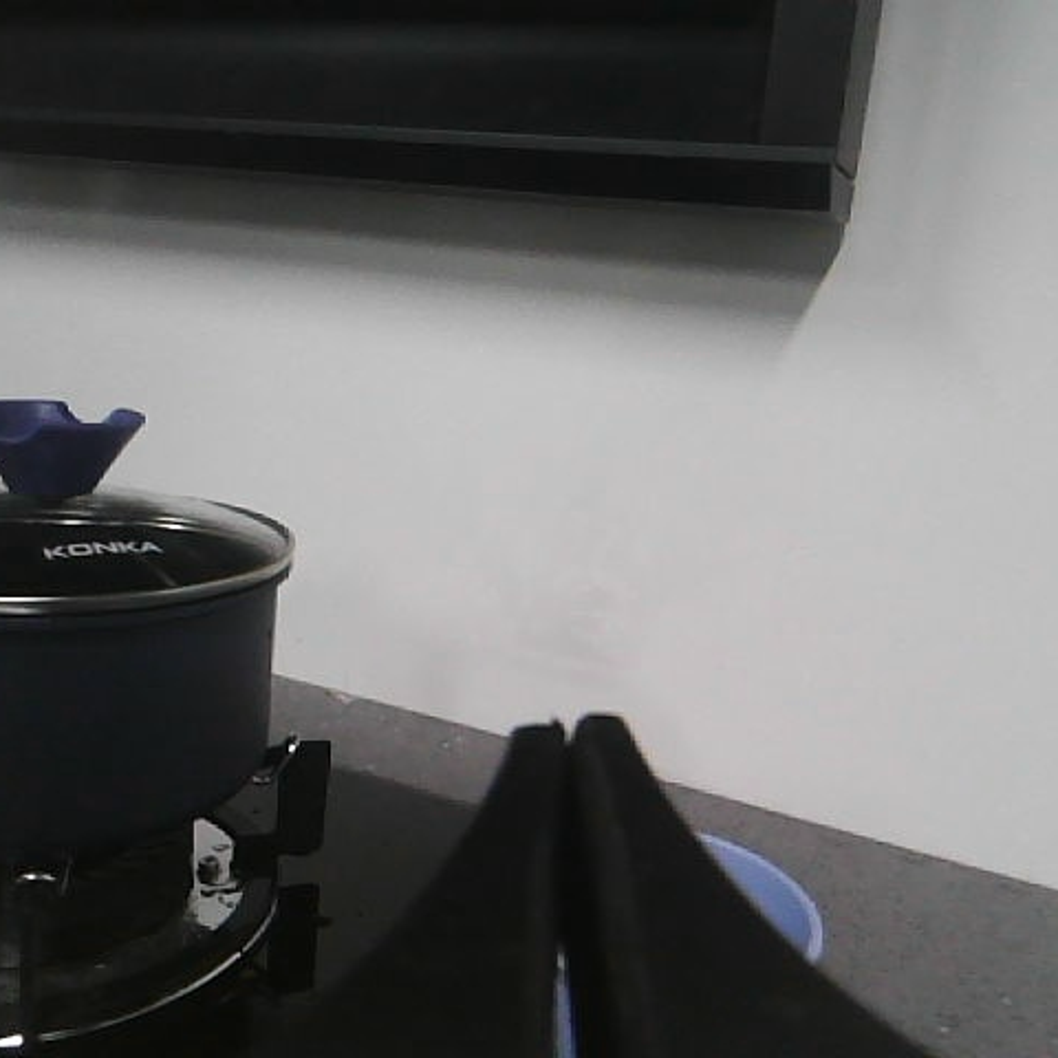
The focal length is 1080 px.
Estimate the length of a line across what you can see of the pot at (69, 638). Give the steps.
Real size ≈ 14.6 cm
Edge pixels: (79, 422), (79, 854)
Apparent size = 854 − 422 = 432 px
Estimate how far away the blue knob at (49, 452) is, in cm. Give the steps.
Real size ≈ 3.7 cm
Edge pixels: (49, 400), (49, 497)
Apparent size = 497 − 400 = 97 px
Distance = focal length × real size ÷ apparent size = 1080 × 3.7 ÷ 97 = 41.2 cm
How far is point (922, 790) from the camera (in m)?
0.56
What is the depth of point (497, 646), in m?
0.64
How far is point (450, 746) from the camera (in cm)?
61.4
